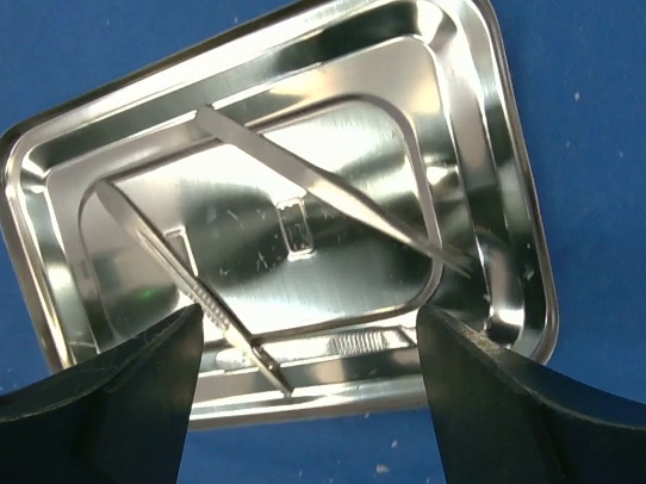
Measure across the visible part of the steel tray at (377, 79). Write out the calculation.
Physical size ≈ 17.0 cm
Edge pixels: (219, 37), (346, 412)
Size in the image = √((346 - 219)² + (412 - 37)²) = 396 px
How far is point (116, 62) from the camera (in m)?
0.21
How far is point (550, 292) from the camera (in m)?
0.17
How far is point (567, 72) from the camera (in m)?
0.16
